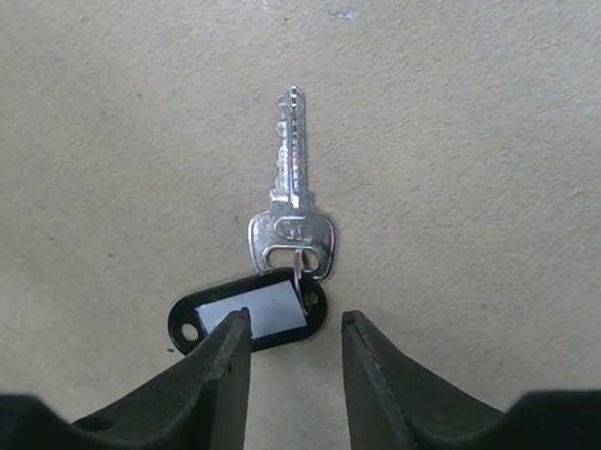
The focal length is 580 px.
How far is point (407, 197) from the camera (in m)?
0.154
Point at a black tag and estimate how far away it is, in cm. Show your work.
Position in the image: (287, 312)
Edges: (169, 335), (324, 295)
Size in the image = sqrt((324 - 169)^2 + (335 - 295)^2) = 160 px
Real size: about 4.9 cm
Depth = focal length * real size / size in the image = 580 * 4.9 / 160 = 17.8 cm
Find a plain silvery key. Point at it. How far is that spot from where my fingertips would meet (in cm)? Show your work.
Where the fingertips would meet: pixel (296, 310), depth: about 14.8 cm
Plain silvery key: pixel (291, 227), depth: about 15.9 cm
Ahead = object depth - fingertip depth = 15.9 - 14.8 = 1.1 cm
Right of the fingertips: about -0.2 cm
Down from the fingertips: about -2.1 cm
Distance = sqrt(ahead^2 + right^2 + down^2) = sqrt(1.1^2 + (-0.2)^2 + (-2.1)^2) = 2.4 cm
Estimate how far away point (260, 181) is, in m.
0.160
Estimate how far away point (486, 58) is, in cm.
14.5
